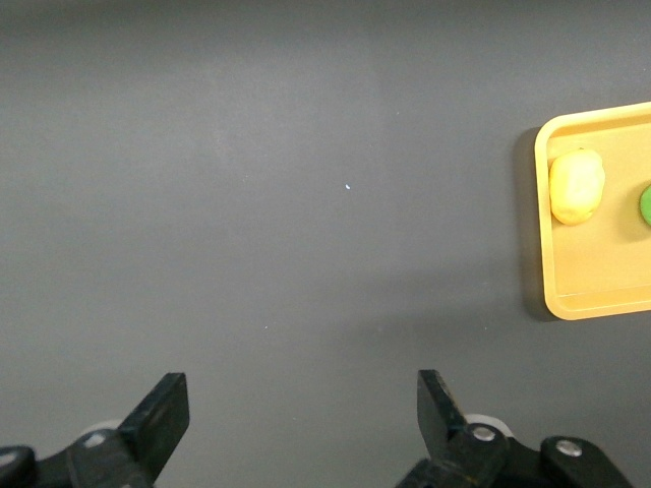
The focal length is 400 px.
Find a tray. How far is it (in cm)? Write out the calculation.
Pixel: (595, 259)
Edge pixels: (593, 111), (593, 316)
Apparent size = 316 − 111 = 205 px
Physical size ≈ 26.4 cm
Distance from the camera = focal length × physical size ÷ apparent size = 400 × 26.4 ÷ 205 = 51.5 cm
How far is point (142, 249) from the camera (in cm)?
54.6
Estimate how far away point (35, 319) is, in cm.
56.5
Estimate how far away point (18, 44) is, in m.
0.508
